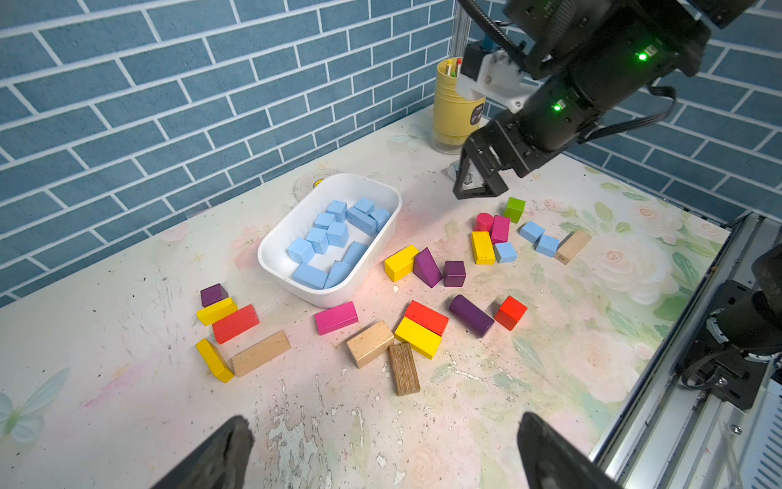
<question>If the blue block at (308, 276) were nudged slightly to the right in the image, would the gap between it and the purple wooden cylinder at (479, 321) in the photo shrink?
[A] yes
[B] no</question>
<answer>A</answer>
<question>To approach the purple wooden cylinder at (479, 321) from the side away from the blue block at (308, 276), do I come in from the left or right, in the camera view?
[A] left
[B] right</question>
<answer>B</answer>
